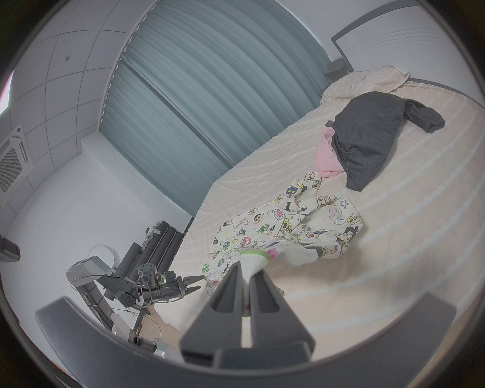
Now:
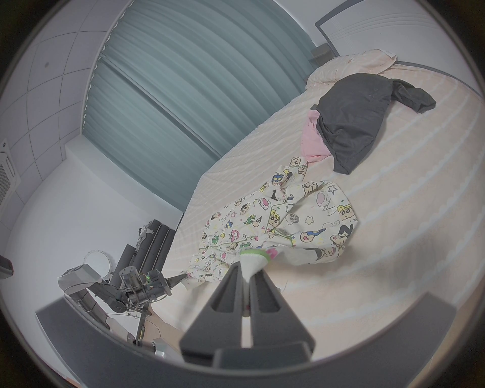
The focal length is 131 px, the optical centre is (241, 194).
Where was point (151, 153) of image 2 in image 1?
[165, 156]
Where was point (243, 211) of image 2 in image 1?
[257, 220]
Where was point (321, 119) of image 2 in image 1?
[336, 136]
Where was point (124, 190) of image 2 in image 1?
[136, 189]
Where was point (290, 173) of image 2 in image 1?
[304, 187]
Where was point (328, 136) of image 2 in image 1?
[342, 153]
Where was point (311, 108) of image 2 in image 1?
[326, 124]
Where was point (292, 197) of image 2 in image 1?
[305, 208]
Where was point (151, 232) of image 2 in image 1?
[159, 233]
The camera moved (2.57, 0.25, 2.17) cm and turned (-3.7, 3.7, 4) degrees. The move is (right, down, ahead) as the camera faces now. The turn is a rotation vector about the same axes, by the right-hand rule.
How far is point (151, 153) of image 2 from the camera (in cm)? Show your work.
In image 1: (165, 156)
Lens distortion: too large to triangulate
Depth ≈ 169.8 cm
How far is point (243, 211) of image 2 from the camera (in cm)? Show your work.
In image 1: (257, 220)
Lens distortion: small
Without the rotation = (257, 220) rotated by (3.7, -3.7, -4) degrees = (250, 210)
Disparity in x = 250 − 243 = 7 px, too small to triangulate
Depth ≈ 51.1 cm
